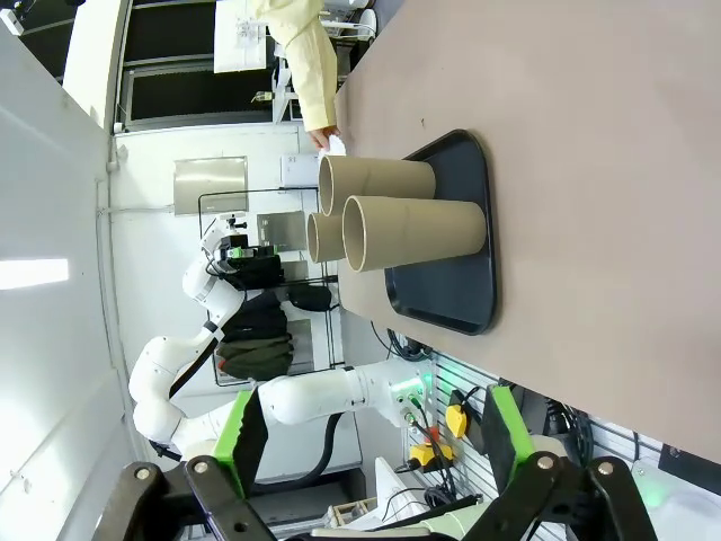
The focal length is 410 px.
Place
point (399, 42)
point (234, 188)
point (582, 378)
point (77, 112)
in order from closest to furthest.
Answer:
point (582, 378) < point (399, 42) < point (77, 112) < point (234, 188)

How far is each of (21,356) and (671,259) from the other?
2.794 m

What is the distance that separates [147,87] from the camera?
3.600 meters

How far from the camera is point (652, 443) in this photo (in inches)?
14.92

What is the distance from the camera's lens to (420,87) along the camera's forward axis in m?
0.586

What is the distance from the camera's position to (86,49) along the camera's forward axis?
295.1 cm

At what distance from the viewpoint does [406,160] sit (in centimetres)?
58.6

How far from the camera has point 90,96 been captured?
306.0 cm

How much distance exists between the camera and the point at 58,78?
9.826ft

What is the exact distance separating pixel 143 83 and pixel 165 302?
2352 mm

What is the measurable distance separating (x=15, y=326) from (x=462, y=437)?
245.7 cm

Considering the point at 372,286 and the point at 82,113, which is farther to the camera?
the point at 82,113

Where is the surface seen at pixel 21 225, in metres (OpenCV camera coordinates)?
(-2.152, -0.354, 1.933)

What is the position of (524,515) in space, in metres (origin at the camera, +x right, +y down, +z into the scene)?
(0.036, 0.052, 0.075)

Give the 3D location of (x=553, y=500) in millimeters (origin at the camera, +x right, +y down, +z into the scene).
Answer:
(49, 56, 87)

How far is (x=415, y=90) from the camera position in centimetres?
60.8

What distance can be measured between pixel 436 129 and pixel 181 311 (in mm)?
3866

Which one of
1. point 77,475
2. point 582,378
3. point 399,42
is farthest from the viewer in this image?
point 77,475

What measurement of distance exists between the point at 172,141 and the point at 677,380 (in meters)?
4.388

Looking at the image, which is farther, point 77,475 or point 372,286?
point 77,475

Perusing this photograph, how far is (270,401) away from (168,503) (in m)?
0.863

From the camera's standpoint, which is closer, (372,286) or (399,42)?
(399,42)

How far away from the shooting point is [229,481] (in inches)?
3.75
